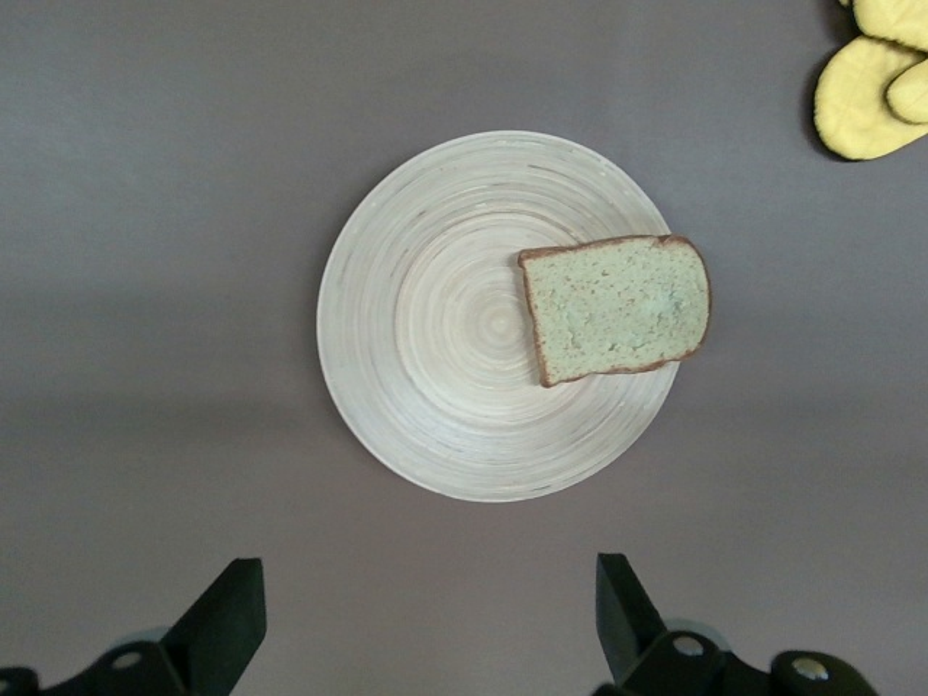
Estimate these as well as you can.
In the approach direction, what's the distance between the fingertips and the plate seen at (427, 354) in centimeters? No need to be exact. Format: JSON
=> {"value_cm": 32}
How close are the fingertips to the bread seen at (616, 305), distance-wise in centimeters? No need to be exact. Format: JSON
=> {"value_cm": 33}
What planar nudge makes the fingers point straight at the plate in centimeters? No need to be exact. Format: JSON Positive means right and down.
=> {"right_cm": -3, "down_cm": -3}
